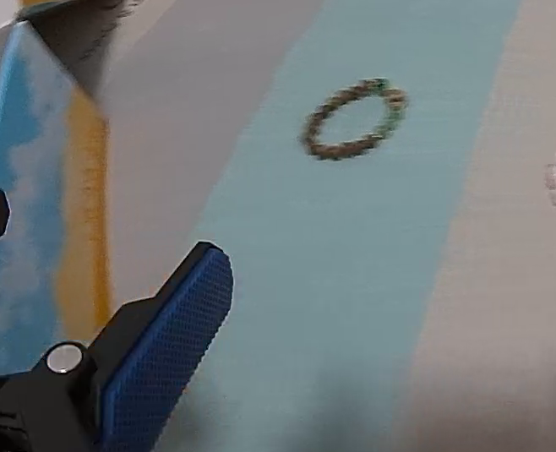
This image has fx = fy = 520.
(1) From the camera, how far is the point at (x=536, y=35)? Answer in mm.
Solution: 307 mm.
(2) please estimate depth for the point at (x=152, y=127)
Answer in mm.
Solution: 381 mm.
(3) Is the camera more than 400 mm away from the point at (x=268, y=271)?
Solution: No.
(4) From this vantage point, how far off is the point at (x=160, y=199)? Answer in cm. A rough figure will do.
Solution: 35 cm.
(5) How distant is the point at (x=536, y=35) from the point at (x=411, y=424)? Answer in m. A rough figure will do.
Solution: 0.27 m.
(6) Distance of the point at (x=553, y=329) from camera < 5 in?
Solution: No.
